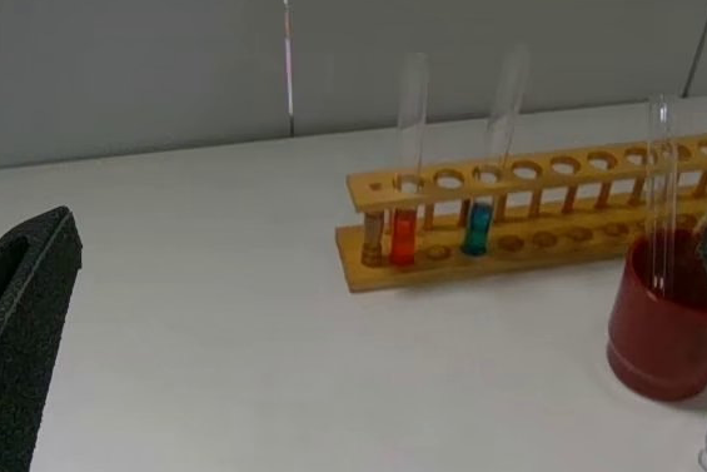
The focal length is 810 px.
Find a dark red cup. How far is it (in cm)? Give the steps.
Location: (665, 329)
Opposite edges: (634, 242), (684, 399)
Size in pixels = √((684 − 634)² + (399 − 242)²) = 165 px
Actual size ≈ 10.6 cm
Depth = focal length × actual size ÷ size in pixels = 810 × 10.6 ÷ 165 = 52.0 cm
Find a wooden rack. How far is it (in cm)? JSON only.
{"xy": [569, 210], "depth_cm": 64.7}
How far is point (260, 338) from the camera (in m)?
0.574
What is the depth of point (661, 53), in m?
0.772
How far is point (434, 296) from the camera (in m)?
0.598
